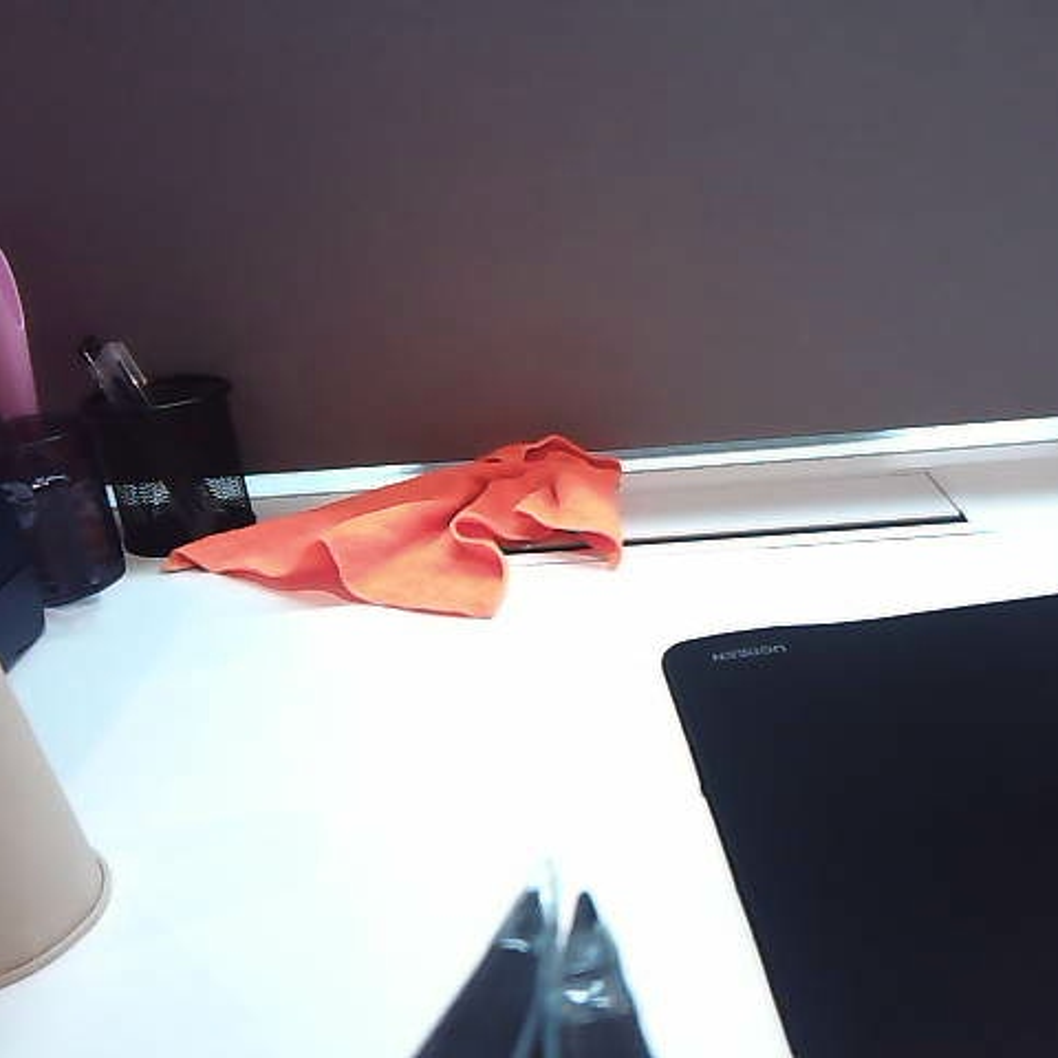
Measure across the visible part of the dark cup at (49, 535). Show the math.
Real size ≈ 10.5 cm
Opposite edges: (6, 421), (74, 601)
Apparent size = sqrt((74 - 6)^2 + (601 - 421)^2) = 192 px
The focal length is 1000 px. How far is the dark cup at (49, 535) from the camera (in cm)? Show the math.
Distance = focal length * real size / apparent size = 1000 * 10.5 / 192 = 54.7 cm
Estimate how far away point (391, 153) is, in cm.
63.2
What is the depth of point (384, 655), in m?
0.503
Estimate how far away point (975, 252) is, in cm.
67.5
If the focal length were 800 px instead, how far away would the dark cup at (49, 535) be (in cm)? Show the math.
Distance = focal length * real size / apparent size = 800 * 10.5 / 192 = 43.8 cm
